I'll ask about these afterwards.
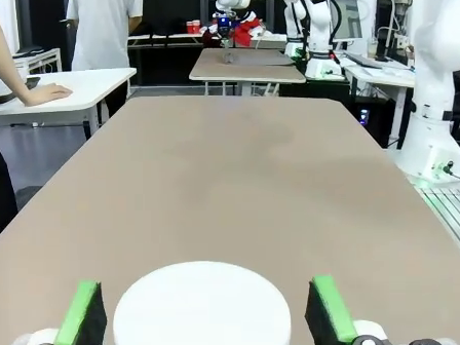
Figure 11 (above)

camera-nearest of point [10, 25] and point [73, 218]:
point [73, 218]
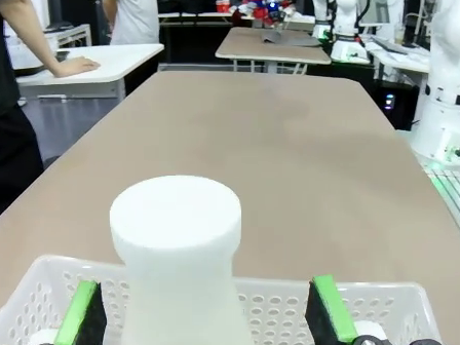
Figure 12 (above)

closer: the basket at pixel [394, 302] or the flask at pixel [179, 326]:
the flask
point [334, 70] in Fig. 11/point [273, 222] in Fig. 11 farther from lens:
point [334, 70] in Fig. 11
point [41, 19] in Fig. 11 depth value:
15.7 ft
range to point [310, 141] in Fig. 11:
2.4 ft
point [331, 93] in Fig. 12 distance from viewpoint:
3.0 ft
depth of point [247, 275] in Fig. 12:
1.1 ft
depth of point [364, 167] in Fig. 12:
1.8 ft
